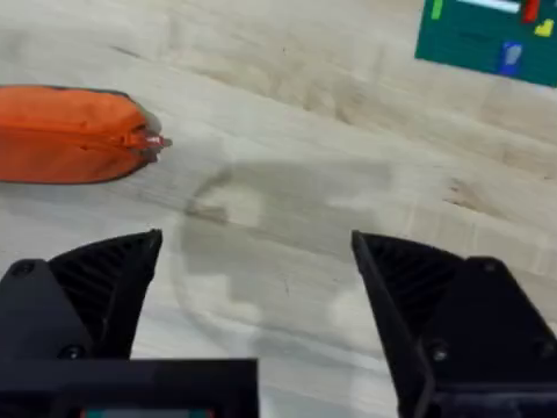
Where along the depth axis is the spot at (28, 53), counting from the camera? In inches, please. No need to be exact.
15 in.

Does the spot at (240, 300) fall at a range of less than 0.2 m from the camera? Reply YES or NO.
NO.

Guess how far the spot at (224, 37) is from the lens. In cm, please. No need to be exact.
42 cm.

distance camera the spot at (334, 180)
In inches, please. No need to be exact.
17 in.

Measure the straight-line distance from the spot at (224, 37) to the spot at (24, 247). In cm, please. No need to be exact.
29 cm.

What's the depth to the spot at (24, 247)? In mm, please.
402 mm.

